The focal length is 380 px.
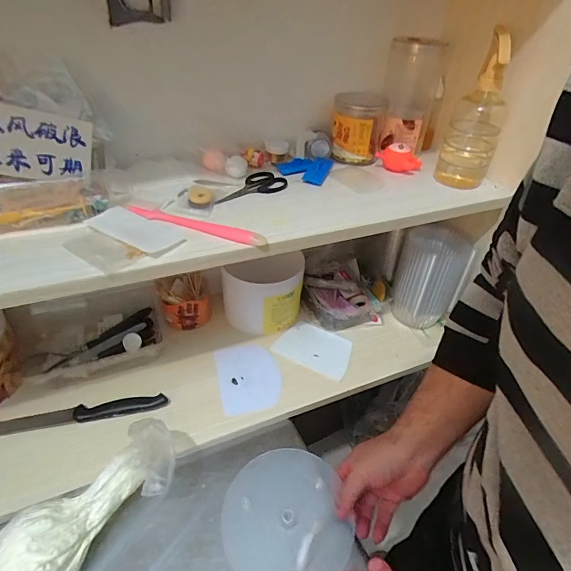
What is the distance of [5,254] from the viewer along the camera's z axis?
0.38m

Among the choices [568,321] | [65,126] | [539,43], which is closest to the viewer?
[568,321]

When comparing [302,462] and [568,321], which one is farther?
[302,462]

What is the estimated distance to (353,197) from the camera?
0.54 meters

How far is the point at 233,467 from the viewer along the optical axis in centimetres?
50.8

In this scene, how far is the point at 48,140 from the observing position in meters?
0.44

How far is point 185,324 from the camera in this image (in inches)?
26.11

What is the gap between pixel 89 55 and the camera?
0.51 meters

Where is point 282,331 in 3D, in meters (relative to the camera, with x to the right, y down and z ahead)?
(-0.006, 0.082, 0.688)

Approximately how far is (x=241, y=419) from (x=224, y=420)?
2.5 centimetres

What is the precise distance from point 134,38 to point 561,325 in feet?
1.82

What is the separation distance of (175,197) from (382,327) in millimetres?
440

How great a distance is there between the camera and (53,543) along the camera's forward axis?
1.231ft

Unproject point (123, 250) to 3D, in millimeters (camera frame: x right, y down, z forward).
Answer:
(-167, -36, 393)

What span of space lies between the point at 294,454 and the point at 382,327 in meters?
0.31

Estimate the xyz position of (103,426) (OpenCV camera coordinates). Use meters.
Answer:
(-0.249, 0.193, 0.519)

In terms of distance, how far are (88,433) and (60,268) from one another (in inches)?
10.38

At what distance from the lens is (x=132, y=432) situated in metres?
0.45

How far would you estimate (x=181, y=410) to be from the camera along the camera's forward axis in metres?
0.55

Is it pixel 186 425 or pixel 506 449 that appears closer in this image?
pixel 506 449

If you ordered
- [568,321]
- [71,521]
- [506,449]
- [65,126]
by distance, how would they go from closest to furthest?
1. [568,321]
2. [506,449]
3. [71,521]
4. [65,126]

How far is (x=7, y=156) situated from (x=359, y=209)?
0.42 m
